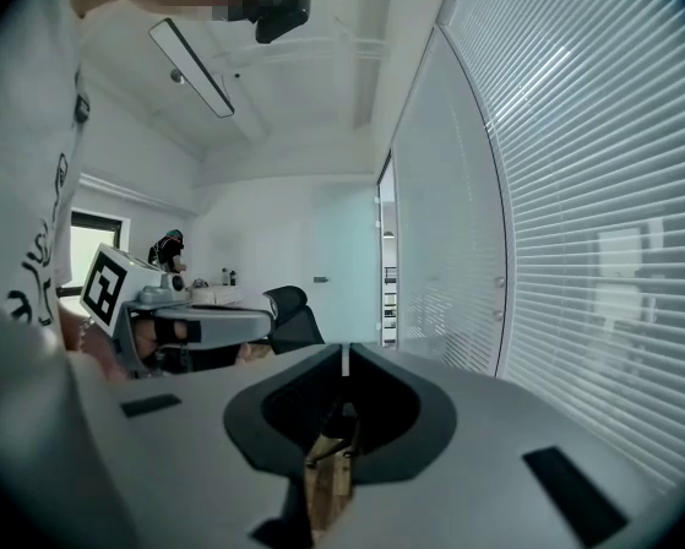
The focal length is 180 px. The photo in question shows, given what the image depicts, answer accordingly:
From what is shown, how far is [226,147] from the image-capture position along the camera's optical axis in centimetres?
249.0

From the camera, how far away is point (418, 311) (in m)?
1.126

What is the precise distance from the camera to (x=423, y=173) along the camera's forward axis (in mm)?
934

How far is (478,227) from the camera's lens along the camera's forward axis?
0.537m

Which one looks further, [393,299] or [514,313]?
[393,299]

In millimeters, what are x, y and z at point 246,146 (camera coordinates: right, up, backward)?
(-1637, 2096, -2480)

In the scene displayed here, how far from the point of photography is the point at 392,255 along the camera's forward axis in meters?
2.587

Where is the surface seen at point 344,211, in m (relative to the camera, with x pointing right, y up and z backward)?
(0.030, 0.876, -2.461)

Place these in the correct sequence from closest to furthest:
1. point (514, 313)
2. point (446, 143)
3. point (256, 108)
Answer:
point (514, 313) < point (446, 143) < point (256, 108)

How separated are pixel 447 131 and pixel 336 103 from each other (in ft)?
7.618

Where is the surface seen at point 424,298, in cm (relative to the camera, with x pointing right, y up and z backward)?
(48.7, -14.9, -104.2)

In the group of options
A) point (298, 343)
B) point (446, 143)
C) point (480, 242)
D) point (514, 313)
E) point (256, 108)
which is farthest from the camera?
point (256, 108)

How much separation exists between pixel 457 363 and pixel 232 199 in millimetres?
3273

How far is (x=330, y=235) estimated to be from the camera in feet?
8.146

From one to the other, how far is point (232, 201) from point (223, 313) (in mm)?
3097

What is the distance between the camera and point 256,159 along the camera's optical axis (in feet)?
8.147

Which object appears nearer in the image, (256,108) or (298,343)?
(298,343)

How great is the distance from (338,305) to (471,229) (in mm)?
2094

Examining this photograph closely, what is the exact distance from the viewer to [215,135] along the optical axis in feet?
7.216

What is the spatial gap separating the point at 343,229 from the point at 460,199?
193.1cm

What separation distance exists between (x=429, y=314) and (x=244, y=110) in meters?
3.123

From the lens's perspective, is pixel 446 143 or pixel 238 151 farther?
pixel 238 151

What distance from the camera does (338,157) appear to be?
2.439m
